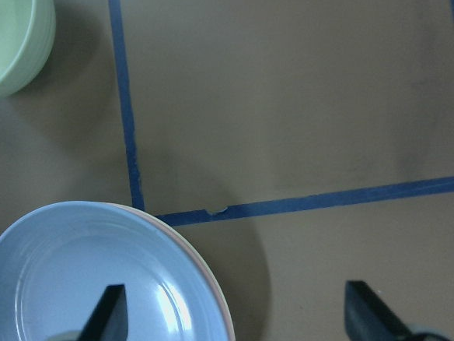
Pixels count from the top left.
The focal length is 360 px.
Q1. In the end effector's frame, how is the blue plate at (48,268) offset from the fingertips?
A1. Left 14.1 cm, down 4.2 cm, forward 12.9 cm

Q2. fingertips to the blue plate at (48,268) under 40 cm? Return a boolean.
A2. True

